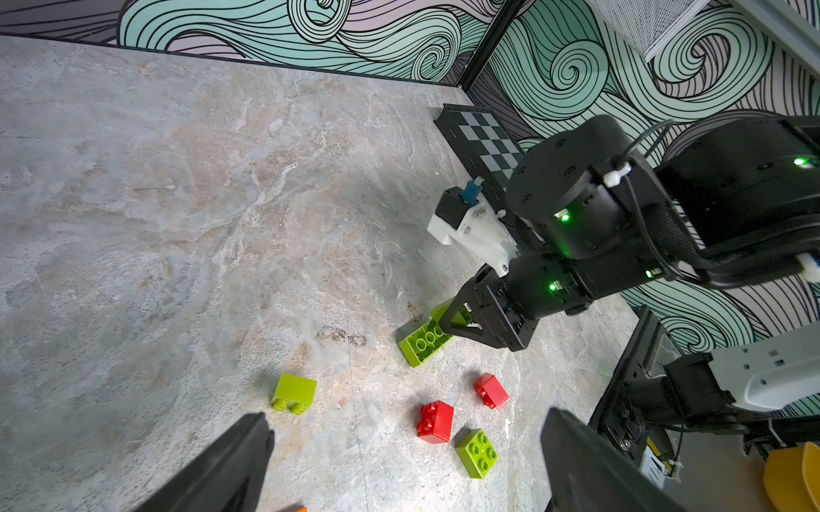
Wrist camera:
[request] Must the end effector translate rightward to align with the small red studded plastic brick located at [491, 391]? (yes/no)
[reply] yes
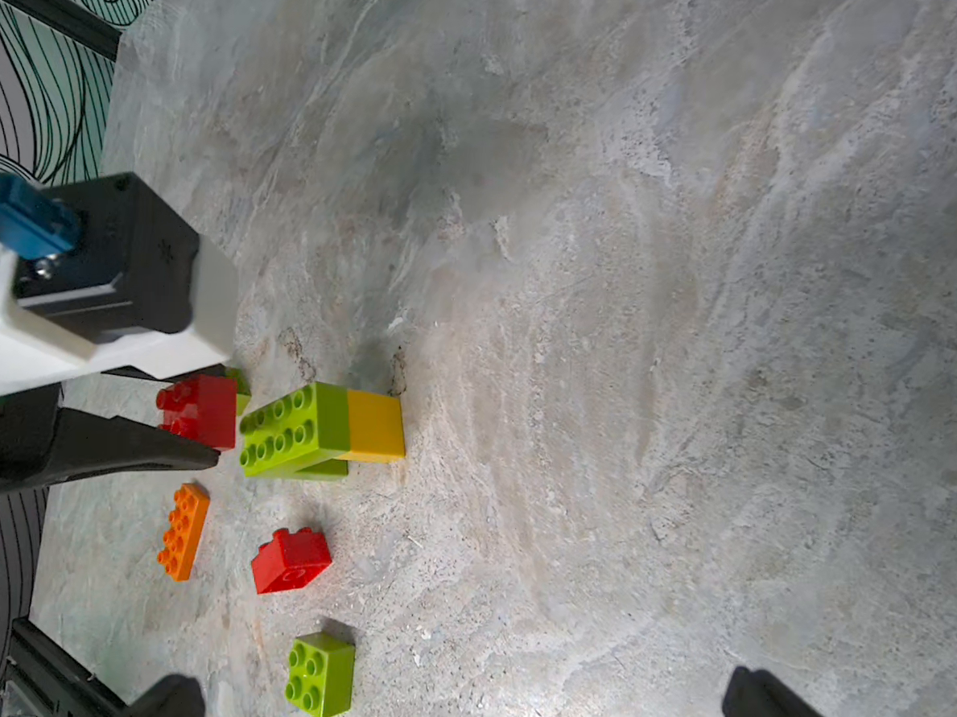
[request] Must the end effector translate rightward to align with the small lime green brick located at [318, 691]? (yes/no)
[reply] no
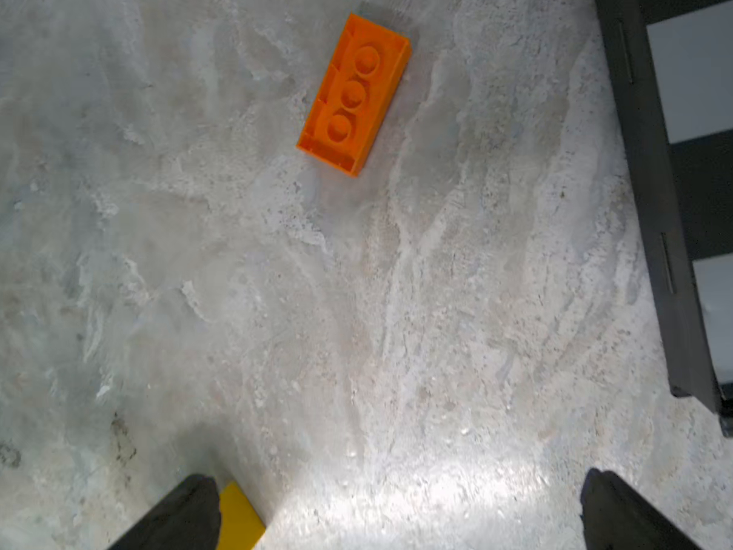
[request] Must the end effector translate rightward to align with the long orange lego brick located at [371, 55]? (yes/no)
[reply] no
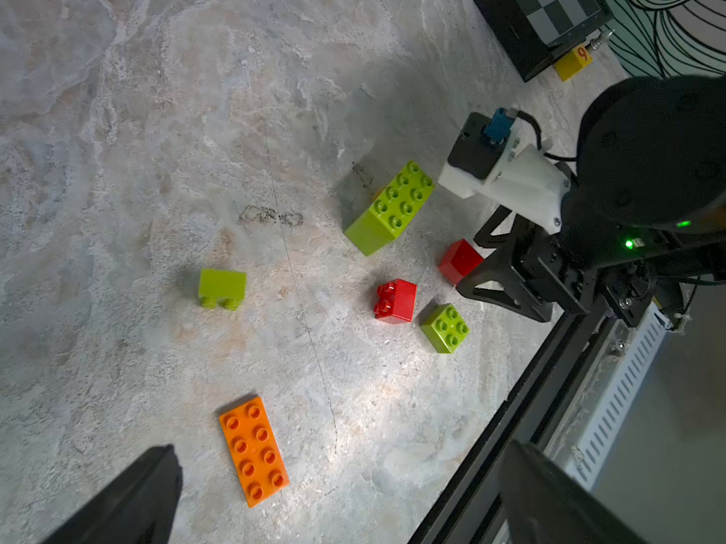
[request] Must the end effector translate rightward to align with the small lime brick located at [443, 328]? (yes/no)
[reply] yes
